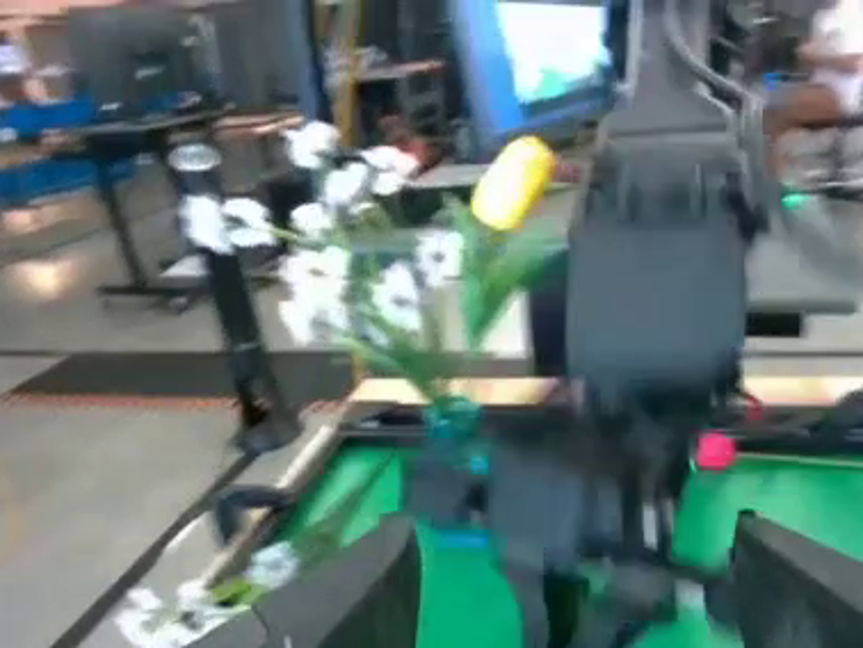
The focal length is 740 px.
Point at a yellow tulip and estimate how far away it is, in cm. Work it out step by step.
Location: (514, 181)
Endpoints: (485, 222), (542, 142)
Size in the image = sqrt((542 - 485)^2 + (222 - 142)^2) = 98 px
True size: about 6.7 cm
Depth = focal length * true size / size in the image = 740 * 6.7 / 98 = 50.6 cm
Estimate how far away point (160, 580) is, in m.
1.978
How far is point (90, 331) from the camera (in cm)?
372.6
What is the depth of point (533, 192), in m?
0.482
